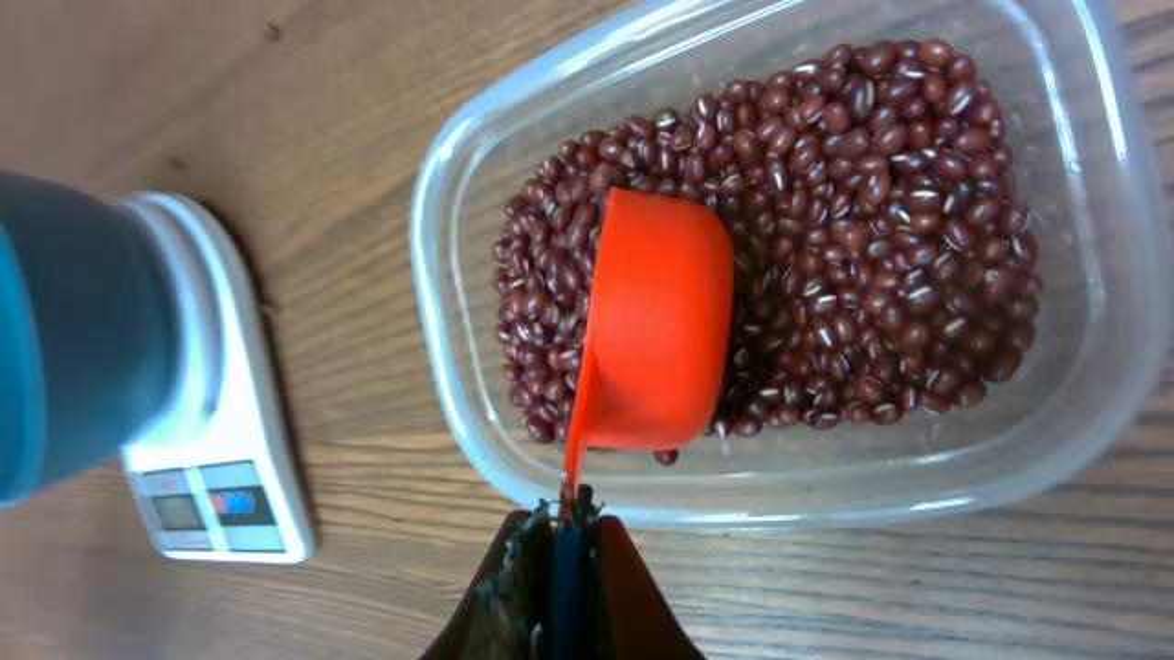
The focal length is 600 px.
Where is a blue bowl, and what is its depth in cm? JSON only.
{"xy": [87, 318], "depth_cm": 25.8}
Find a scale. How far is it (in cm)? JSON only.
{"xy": [206, 457], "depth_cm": 33.7}
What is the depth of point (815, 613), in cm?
19.9
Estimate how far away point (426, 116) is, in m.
0.258
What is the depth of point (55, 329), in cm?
24.6
